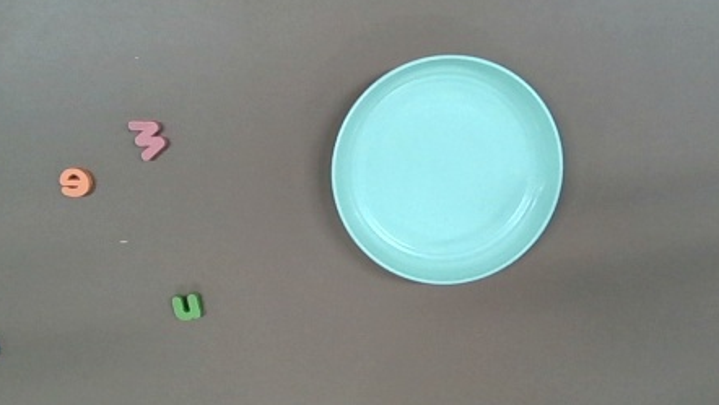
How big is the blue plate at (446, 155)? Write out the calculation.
Physical size ~ 19.7 cm
Opposite edges: (332, 169), (562, 169)
Size in the image = 562 - 332 = 230 px
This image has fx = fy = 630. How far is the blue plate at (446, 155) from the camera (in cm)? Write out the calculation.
Depth = focal length * physical size / size in the image = 630 * 19.7 / 230 = 54.0 cm
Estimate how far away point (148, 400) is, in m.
0.61
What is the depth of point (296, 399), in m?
0.61
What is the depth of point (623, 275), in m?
0.59
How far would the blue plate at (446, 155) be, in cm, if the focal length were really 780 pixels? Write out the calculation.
Depth = focal length * physical size / size in the image = 780 * 19.7 / 230 = 66.8 cm
